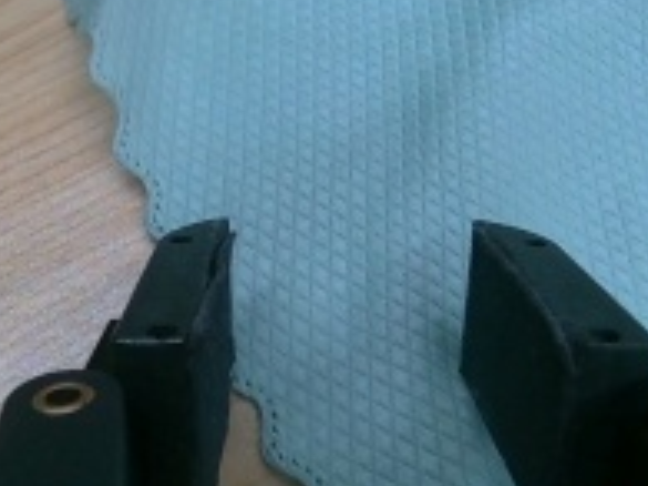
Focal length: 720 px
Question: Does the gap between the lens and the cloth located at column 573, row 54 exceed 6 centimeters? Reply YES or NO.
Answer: YES

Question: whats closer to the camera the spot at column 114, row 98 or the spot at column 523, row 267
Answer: spot at column 523, row 267

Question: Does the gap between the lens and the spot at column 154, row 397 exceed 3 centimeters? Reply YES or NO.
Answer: YES

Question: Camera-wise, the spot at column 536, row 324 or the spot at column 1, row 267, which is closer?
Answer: spot at column 536, row 324

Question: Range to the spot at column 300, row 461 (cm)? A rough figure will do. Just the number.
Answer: 10

